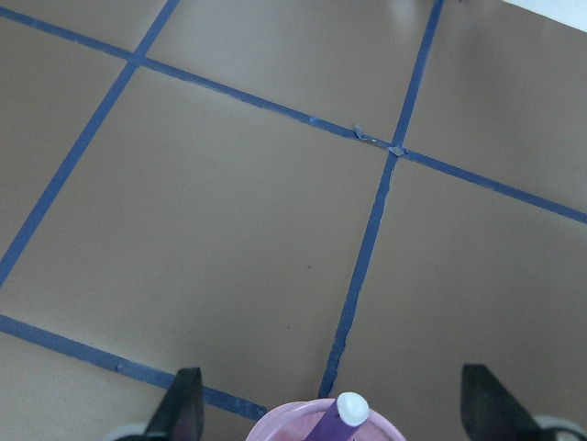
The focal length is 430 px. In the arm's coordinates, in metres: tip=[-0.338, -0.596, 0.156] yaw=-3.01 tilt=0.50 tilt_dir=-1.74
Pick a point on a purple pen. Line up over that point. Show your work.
Purple pen: pixel (343, 418)
Spot straight below the gripper: (283, 379)
Gap right in the picture ≈ 0.015 m
Gap up in the picture ≈ -0.018 m
Picture right, in the arm's axes = (cos(yaw), sin(yaw)) = (cos(-3.01), sin(-3.01)) = (-0.991, -0.131)
Picture up, in the arm's axes = (-sin(yaw), cos(yaw)) = (0.131, -0.991)
Move = gap right × picture right + gap up × picture up = 0.015 × (-0.991, -0.131) + (-0.018) × (0.131, -0.991) = (-0.017, 0.016) m
New position = tip + move = (-0.338, -0.596) + (-0.017, 0.016) = (-0.355, -0.580) m
Length of the move = √((-0.017)² + 0.016²) = 0.023 m
Lined up already (within 0.02 m)? 0.023 ≥ 0.02, so no
